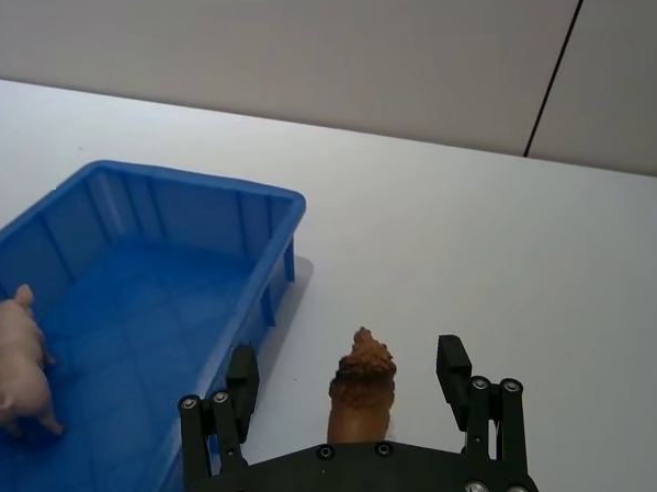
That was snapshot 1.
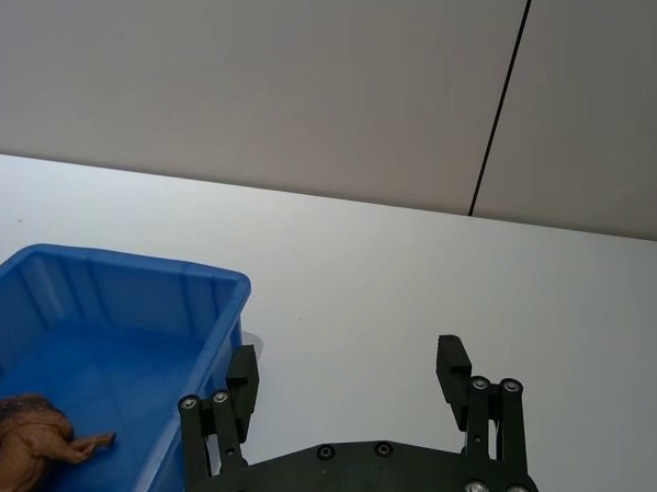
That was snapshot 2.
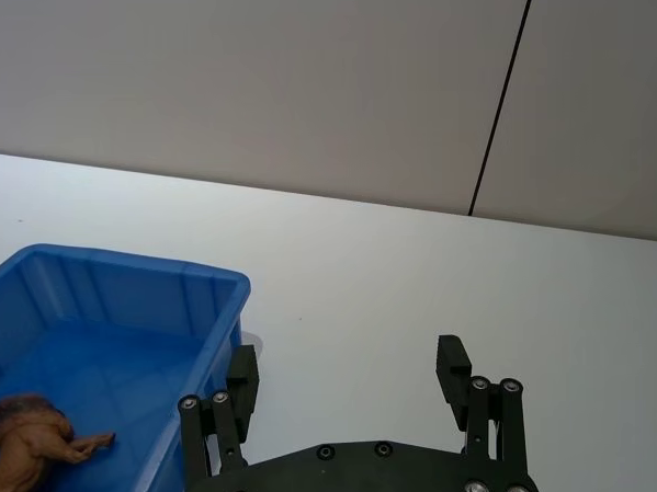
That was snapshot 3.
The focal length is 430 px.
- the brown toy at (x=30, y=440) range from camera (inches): 9.7
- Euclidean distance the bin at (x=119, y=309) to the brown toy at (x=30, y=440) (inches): 4.6
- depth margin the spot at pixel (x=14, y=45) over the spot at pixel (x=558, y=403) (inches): 6.8
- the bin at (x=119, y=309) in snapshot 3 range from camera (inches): 13.6
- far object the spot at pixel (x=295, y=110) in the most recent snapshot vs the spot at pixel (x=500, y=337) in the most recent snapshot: spot at pixel (x=295, y=110) in the most recent snapshot
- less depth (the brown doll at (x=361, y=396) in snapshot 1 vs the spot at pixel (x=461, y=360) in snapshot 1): spot at pixel (x=461, y=360) in snapshot 1
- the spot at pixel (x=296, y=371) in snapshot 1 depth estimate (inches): 11.4
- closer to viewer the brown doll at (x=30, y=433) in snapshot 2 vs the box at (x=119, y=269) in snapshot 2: brown doll
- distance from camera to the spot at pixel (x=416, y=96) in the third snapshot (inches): 18.2
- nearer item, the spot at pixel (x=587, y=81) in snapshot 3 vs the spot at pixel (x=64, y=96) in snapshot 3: spot at pixel (x=587, y=81) in snapshot 3
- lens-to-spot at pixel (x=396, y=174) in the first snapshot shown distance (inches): 18.3
